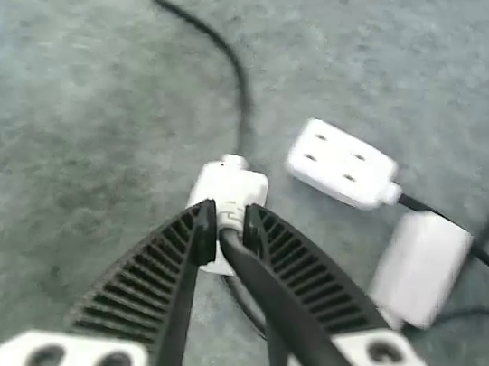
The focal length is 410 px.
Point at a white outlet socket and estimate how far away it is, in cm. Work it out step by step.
Location: (341, 163)
Edges: (295, 142), (399, 196)
Span in the image = sqrt((399 - 295)^2 + (196 - 142)^2) = 117 px
Actual span: about 6.0 cm
Depth = focal length * actual span / span in the image = 410 * 6.0 / 117 = 21.0 cm
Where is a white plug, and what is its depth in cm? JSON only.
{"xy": [230, 185], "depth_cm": 14.8}
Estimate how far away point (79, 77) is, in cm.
23.3
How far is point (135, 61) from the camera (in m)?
0.237
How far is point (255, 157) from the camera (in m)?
0.222
